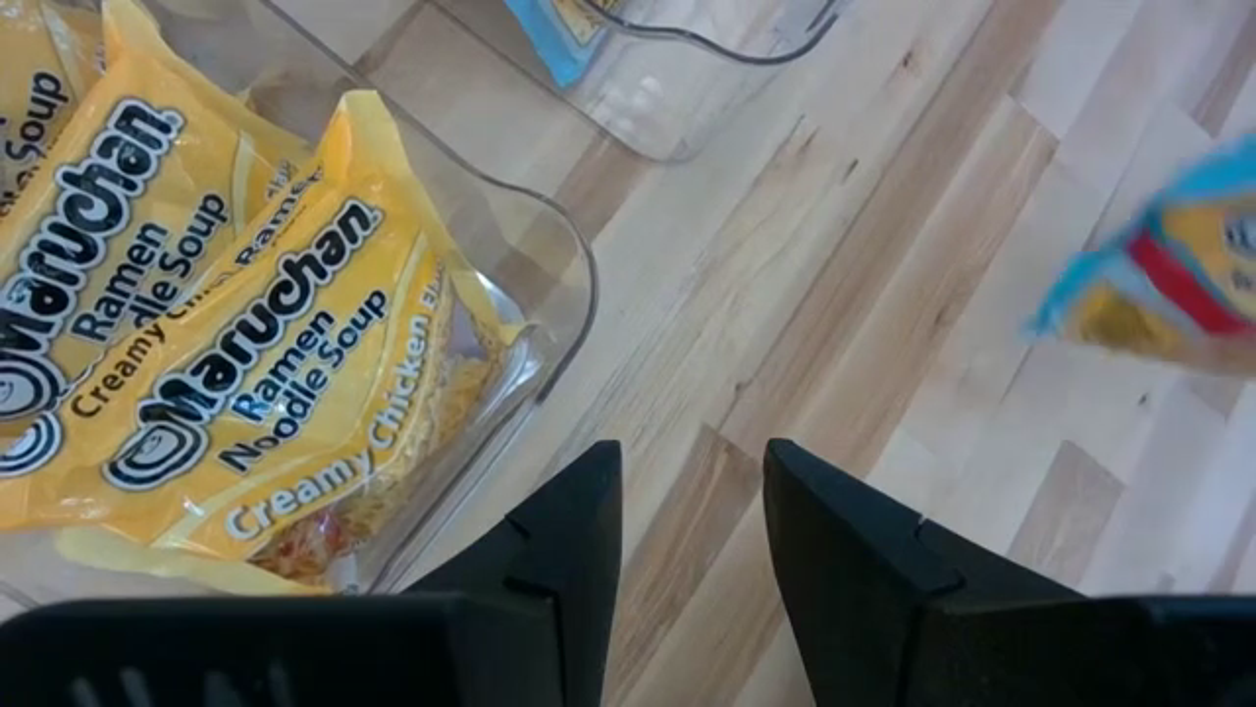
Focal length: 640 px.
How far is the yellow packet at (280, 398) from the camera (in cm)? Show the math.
True size ~ 13.0 cm
Opposite edges: (126, 564), (443, 223)
Size in pixels = sqrt((443 - 126)**2 + (564 - 223)**2) = 466 px
Distance from the camera = focal length * true size / size in pixels = 640 * 13.0 / 466 = 17.9 cm
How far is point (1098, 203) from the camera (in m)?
0.37
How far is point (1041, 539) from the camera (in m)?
0.33
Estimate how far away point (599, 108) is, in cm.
30.6
